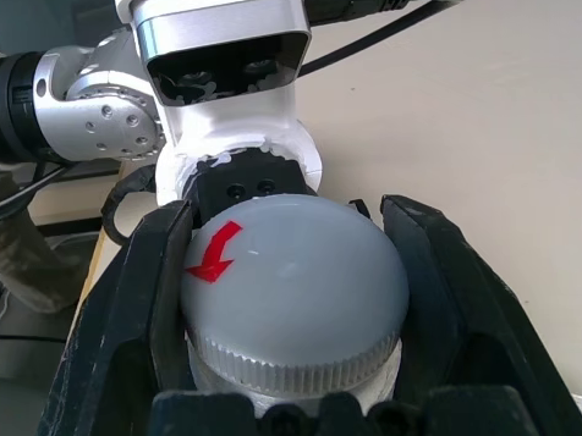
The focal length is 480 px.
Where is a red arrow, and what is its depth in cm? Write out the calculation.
Location: (212, 253)
Edges: (199, 279), (239, 226)
Size in the image = sqrt((239 - 199)**2 + (279 - 226)**2) = 66 px
True size ~ 1.6 cm
Depth = focal length * true size / size in the image = 480 * 1.6 / 66 = 11.6 cm
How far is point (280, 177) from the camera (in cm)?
16.5
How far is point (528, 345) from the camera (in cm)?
7.5
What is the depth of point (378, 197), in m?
0.373
